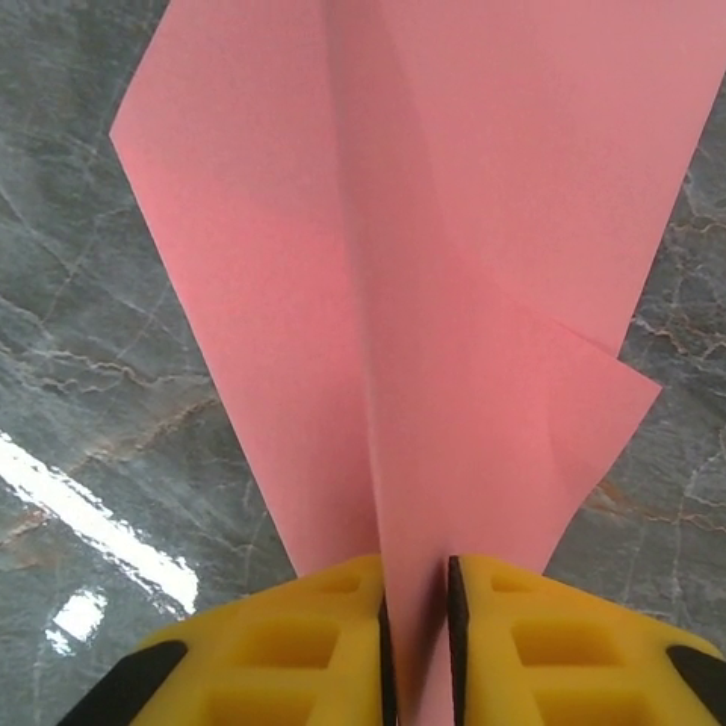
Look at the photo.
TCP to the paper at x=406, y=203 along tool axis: 36 millimeters
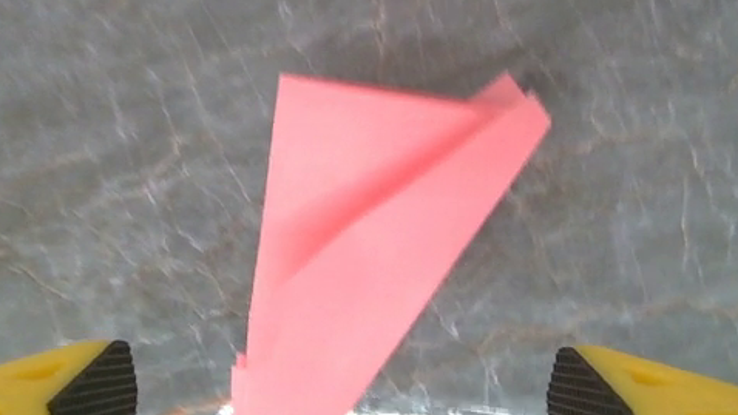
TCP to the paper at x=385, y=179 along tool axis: 99 millimeters
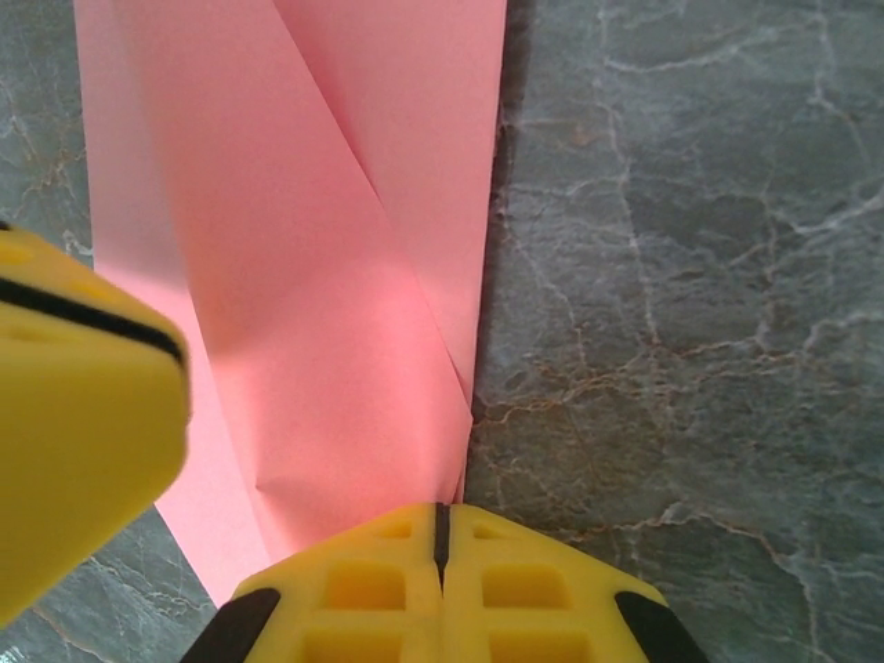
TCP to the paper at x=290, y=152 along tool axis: 23 millimeters
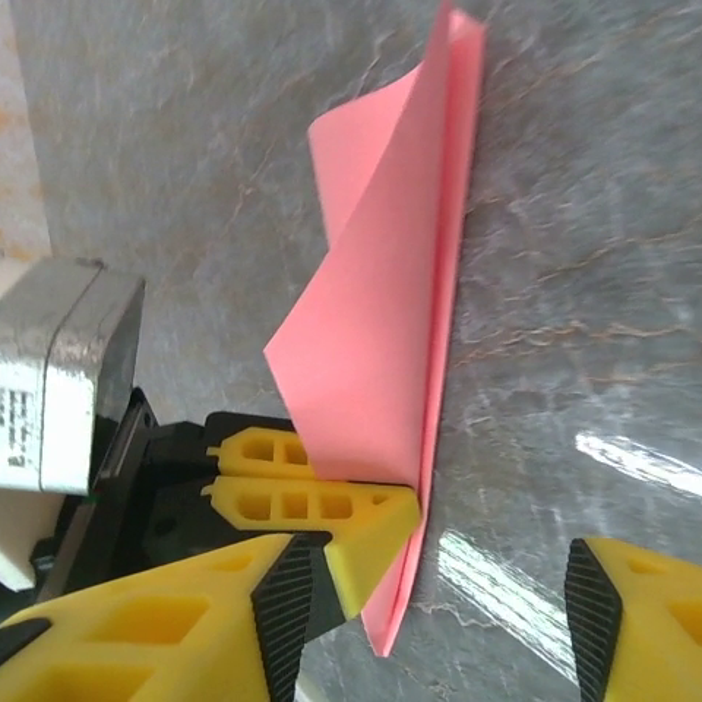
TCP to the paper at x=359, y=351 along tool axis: 67 millimeters
